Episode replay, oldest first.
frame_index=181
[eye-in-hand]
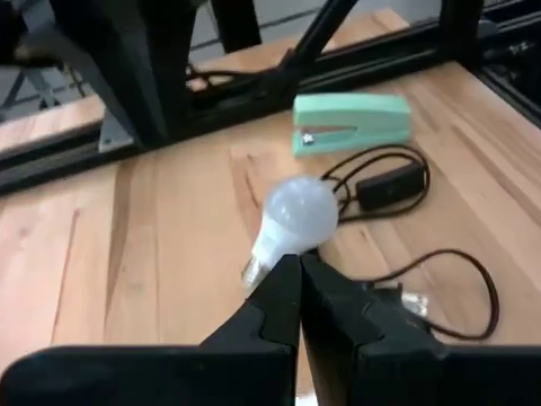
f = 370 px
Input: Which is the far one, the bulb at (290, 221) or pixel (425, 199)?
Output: pixel (425, 199)
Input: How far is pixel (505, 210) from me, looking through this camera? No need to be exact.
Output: approx. 30 cm
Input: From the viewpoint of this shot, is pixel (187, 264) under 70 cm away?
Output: yes
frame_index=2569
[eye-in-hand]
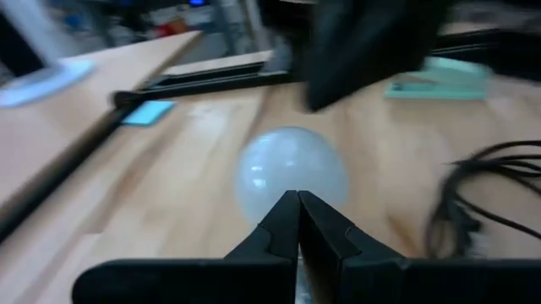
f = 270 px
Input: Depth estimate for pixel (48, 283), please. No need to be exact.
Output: approx. 29 cm
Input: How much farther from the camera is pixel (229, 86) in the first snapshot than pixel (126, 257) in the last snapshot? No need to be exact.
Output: 16 cm
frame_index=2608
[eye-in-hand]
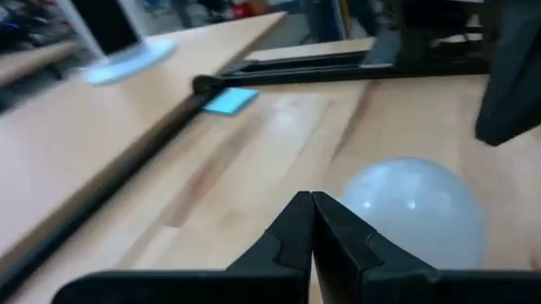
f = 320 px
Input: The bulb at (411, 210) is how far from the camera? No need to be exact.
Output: approx. 12 cm
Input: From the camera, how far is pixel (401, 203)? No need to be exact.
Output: approx. 12 cm
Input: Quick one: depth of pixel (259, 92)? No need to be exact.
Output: approx. 58 cm
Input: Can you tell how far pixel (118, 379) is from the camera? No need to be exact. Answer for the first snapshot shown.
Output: approx. 3 cm
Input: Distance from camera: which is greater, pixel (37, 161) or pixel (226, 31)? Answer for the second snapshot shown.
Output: pixel (226, 31)
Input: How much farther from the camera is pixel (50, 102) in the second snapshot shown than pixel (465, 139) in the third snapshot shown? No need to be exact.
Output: 41 cm
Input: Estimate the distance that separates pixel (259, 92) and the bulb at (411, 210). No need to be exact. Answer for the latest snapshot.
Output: approx. 49 cm
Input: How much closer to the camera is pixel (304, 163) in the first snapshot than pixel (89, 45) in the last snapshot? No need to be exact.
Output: 54 cm
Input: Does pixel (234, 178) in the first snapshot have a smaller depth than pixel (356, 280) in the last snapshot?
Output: no
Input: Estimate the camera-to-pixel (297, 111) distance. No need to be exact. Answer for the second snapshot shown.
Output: approx. 43 cm
